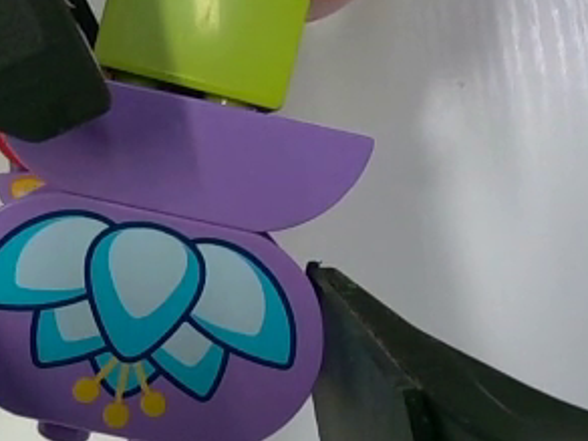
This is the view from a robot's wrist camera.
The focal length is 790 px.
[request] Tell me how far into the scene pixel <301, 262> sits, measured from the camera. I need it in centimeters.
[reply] 27.0 centimeters
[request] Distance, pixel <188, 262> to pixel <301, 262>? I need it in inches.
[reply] 5.7 inches
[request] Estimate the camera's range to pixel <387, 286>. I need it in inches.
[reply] 10.5 inches
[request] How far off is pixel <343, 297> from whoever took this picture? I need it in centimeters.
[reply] 12.7 centimeters
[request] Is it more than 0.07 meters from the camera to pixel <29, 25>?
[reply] yes
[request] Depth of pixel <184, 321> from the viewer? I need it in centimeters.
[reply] 12.7 centimeters
